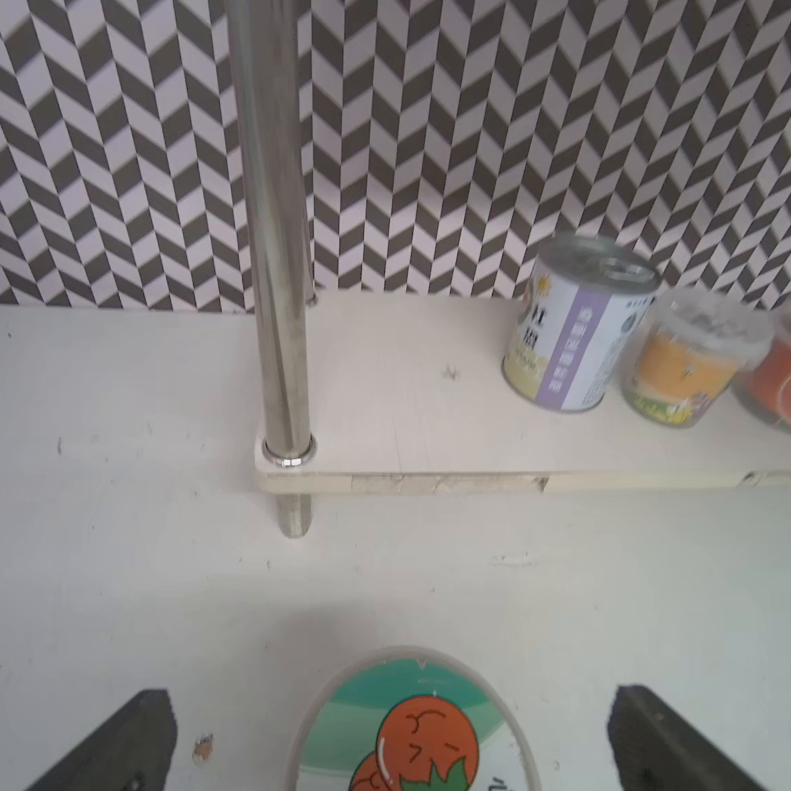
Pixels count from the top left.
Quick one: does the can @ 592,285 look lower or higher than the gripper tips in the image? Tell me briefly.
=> The can @ 592,285 is higher in the image.
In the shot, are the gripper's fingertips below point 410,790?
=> No.
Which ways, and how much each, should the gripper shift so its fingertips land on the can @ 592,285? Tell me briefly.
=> 0.126 meters to the right, 0.043 meters up and 0.207 meters forward.
